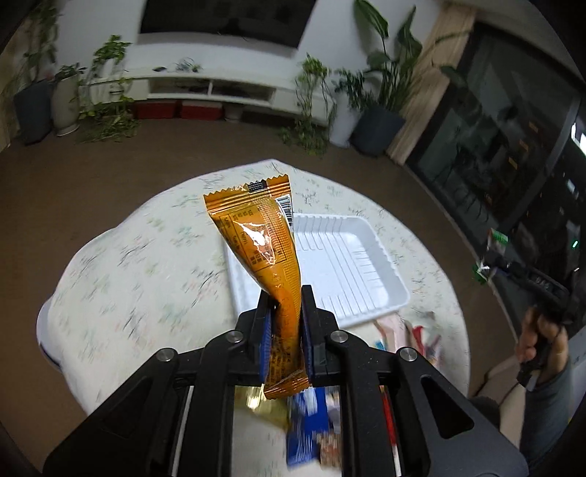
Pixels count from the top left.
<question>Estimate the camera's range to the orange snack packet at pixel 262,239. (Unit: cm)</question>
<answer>10.4 cm</answer>
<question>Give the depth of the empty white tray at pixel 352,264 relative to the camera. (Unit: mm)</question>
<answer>403 mm</answer>
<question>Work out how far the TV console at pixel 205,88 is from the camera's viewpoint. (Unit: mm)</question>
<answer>1485 mm</answer>
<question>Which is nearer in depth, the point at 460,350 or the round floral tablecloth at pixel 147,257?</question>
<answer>the round floral tablecloth at pixel 147,257</answer>
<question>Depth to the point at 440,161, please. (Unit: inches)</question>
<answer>87.3 in</answer>
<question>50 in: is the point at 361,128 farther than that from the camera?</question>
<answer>yes</answer>
